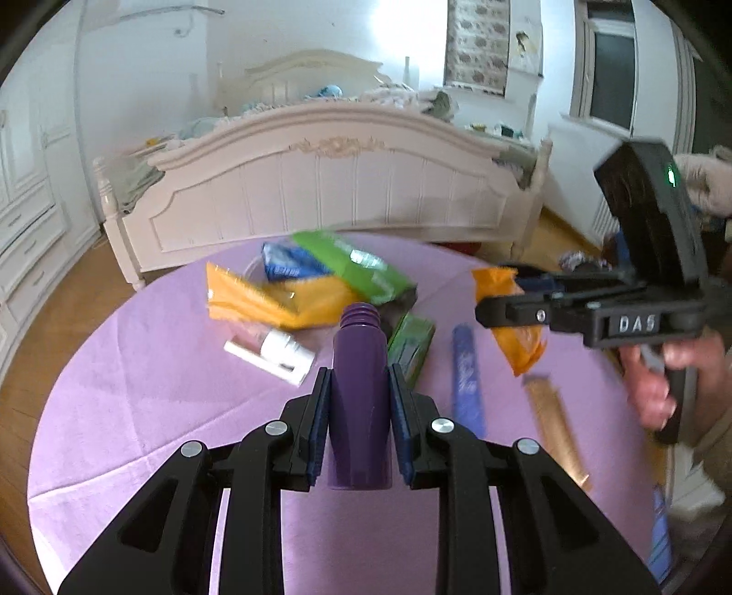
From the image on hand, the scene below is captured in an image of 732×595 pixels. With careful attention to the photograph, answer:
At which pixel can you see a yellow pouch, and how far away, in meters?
(275,300), 0.210 meters

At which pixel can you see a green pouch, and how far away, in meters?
(357, 268), 0.250 meters

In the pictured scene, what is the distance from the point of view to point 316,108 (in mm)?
714

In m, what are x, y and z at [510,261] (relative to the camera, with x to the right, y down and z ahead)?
(0.799, -0.234, 1.338)

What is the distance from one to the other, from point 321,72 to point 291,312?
9.493 feet

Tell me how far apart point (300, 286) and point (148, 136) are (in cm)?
275.0

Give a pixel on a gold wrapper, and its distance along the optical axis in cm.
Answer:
(556, 430), 14.8 cm

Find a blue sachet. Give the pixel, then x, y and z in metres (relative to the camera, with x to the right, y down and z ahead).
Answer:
[467, 385], at (0.076, 0.056, 0.185)

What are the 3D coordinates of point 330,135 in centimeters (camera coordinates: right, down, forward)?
(-9.6, -55.9, 80.8)

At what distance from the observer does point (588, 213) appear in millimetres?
1491

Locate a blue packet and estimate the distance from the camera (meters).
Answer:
(288, 268), 0.250 meters

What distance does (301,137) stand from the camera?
79.5 cm

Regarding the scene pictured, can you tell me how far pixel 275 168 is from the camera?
850mm

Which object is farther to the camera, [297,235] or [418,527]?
[297,235]

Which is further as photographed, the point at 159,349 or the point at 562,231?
the point at 562,231

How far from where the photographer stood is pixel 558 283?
0.534 ft

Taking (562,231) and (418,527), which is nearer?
(418,527)

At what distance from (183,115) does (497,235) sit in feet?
9.437

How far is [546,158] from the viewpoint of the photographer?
0.943 meters

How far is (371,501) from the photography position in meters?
0.132

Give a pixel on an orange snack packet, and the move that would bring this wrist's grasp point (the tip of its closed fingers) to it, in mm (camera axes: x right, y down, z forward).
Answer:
(517, 330), offset (88, -21, 8)

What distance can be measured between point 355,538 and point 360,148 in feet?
3.260

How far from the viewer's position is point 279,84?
2.018 metres
